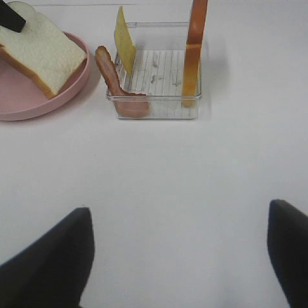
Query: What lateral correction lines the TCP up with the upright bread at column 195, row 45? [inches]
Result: 1.2 inches right, more or less.
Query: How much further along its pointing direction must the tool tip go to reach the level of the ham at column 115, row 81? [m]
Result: Something like 0.340 metres.
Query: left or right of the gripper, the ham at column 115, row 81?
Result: Looks like left.
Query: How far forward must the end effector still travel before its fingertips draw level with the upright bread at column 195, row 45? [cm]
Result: The upright bread at column 195, row 45: 32.1 centimetres.
